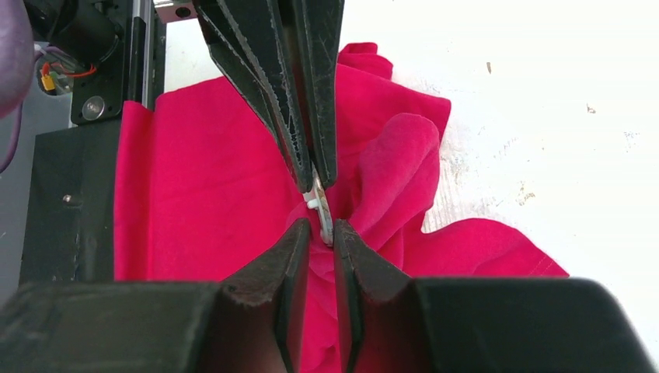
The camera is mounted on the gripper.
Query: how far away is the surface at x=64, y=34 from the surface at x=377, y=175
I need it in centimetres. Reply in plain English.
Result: distance from the surface at x=377, y=175 to the surface at x=64, y=34 is roughly 37.2 cm
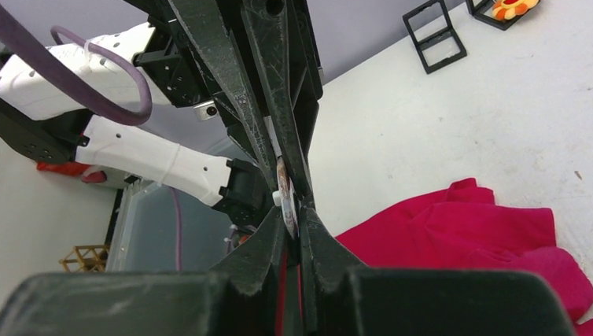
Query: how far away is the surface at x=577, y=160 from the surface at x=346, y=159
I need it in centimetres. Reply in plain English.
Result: distance from the surface at x=346, y=159 to the surface at x=577, y=160 is roughly 32.0 cm
